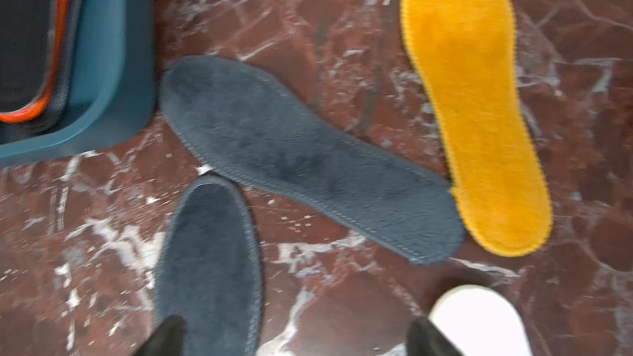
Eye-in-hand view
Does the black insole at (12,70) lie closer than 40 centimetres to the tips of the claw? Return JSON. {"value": true}
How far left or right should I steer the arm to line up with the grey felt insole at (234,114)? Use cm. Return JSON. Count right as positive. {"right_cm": -4.9}
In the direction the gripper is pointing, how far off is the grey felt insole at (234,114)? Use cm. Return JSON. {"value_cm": 17.3}
